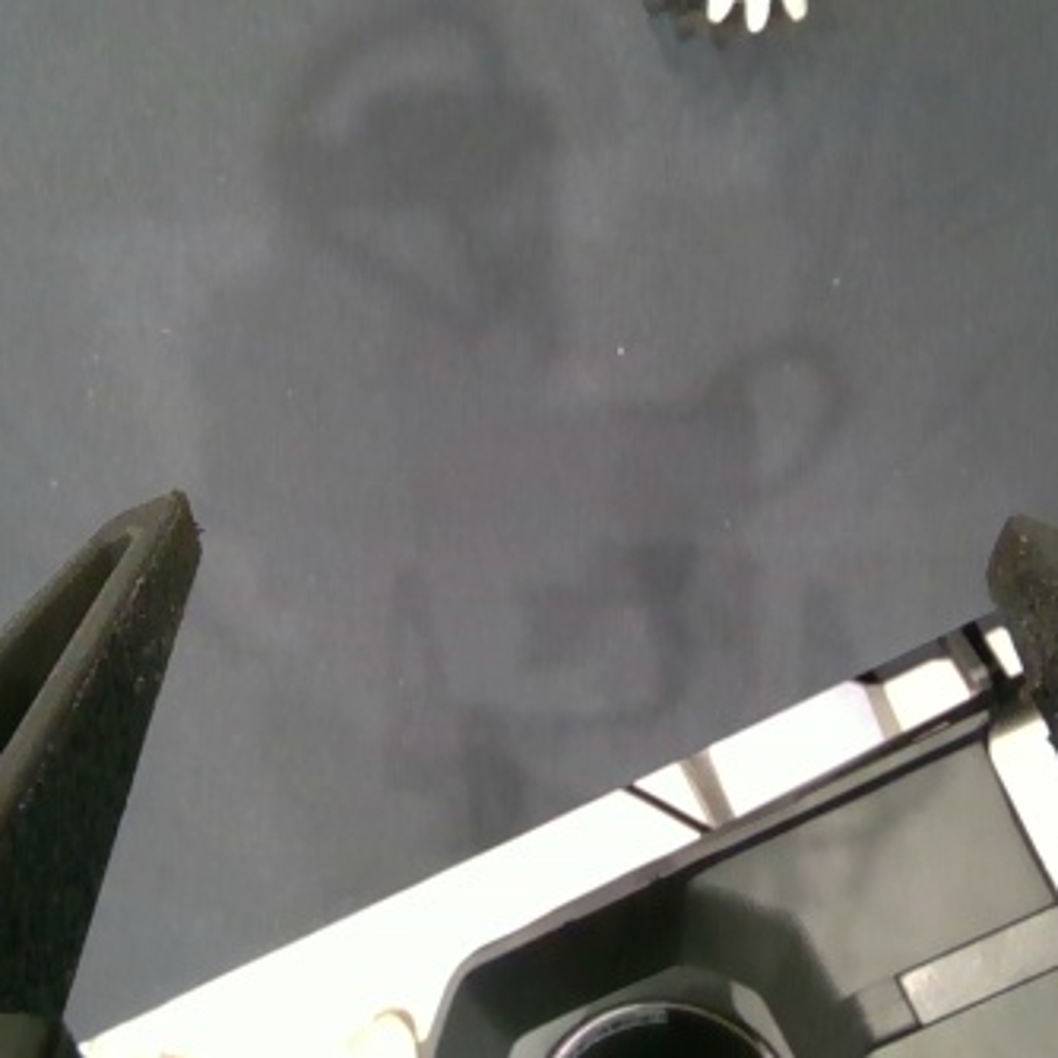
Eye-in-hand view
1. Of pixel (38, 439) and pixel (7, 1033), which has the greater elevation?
pixel (7, 1033)
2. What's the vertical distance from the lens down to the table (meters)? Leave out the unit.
0.241
